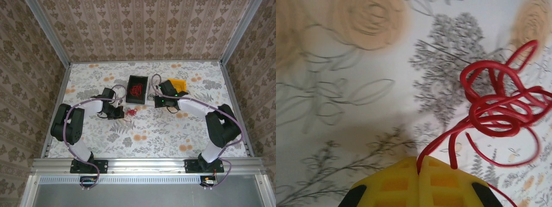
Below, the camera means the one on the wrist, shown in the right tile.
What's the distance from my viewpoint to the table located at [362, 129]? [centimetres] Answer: 7.6
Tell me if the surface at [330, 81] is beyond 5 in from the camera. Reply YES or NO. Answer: NO
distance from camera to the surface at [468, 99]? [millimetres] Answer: 98
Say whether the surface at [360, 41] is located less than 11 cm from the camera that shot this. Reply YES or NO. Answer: YES
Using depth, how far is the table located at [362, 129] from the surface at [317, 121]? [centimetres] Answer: 1.9
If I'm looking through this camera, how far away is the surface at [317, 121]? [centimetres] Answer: 6.6
